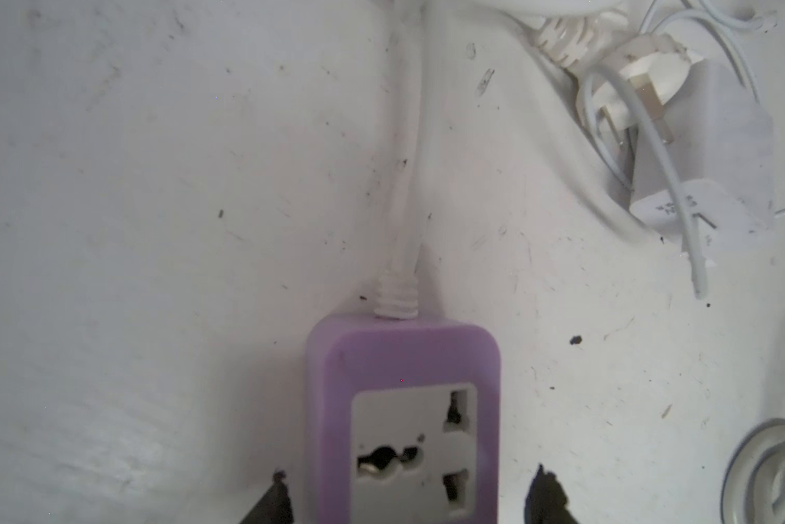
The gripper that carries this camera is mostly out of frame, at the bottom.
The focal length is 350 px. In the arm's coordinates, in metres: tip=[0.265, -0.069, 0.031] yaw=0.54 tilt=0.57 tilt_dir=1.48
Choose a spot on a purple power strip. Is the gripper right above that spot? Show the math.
Purple power strip: pixel (395, 360)
Spot straight below the gripper: (402, 500)
Offset right in the image: about -0.003 m
Offset up in the image: about 0.036 m
Image right, in the arm's axes = (cos(yaw), sin(yaw)) = (cos(0.54), sin(0.54)) = (0.858, 0.514)
Image up, in the arm's axes = (-sin(yaw), cos(yaw)) = (-0.514, 0.858)
Move = offset right * image right + offset up * image up = -0.003 * (0.858, 0.514) + 0.036 * (-0.514, 0.858) = (-0.021, 0.029) m
New position = tip + move = (0.265, -0.069) + (-0.021, 0.029) = (0.244, -0.040) m
Distance to move = sqrt((-0.021)^2 + 0.029^2) = 0.036 m
Lined up (within 0.02 m)? 0.036 >= 0.02, so no
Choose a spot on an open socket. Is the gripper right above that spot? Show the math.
Open socket: pixel (413, 463)
Spot straight below the gripper: (402, 500)
Offset right in the image: about 0.002 m
Offset up in the image: about 0.009 m
Image right, in the arm's axes = (cos(yaw), sin(yaw)) = (cos(0.54), sin(0.54)) = (0.858, 0.514)
Image up, in the arm's axes = (-sin(yaw), cos(yaw)) = (-0.514, 0.858)
Move = offset right * image right + offset up * image up = 0.002 * (0.858, 0.514) + 0.009 * (-0.514, 0.858) = (-0.003, 0.009) m
New position = tip + move = (0.265, -0.069) + (-0.003, 0.009) = (0.262, -0.060) m
Distance to move = sqrt((-0.003)^2 + 0.009^2) = 0.009 m
Lined up (within 0.02 m)? 0.009 < 0.02, so yes
